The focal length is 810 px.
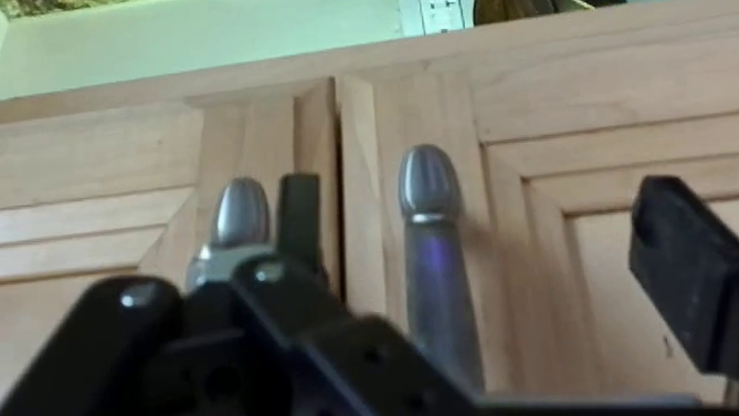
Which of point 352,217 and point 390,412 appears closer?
point 390,412

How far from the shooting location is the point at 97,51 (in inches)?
28.85

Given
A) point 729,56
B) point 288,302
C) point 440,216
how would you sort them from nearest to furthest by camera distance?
1. point 288,302
2. point 440,216
3. point 729,56

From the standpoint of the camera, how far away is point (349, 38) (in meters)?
0.692

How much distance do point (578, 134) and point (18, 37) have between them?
67.9cm

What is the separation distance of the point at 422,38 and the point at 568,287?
9.7 cm

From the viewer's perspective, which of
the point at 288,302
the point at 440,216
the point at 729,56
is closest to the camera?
the point at 288,302

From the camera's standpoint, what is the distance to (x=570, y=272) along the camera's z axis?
0.681ft

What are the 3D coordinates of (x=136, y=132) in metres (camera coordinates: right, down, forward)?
(-0.070, -0.023, 0.241)

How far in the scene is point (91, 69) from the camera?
72.3cm

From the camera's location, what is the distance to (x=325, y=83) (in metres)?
0.244

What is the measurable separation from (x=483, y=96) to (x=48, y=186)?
0.429ft

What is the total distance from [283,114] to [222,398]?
130 millimetres

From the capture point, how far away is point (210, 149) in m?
0.233

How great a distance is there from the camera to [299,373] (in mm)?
100

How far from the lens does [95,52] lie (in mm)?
733

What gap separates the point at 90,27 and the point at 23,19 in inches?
2.93

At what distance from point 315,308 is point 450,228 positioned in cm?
9.2

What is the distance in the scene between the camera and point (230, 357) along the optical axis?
11.6 cm

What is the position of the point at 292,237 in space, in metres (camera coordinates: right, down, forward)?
(-0.013, 0.005, 0.136)

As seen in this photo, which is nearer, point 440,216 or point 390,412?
point 390,412

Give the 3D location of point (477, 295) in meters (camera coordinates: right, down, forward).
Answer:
(0.026, 0.021, 0.199)

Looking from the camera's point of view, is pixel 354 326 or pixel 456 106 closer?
pixel 354 326
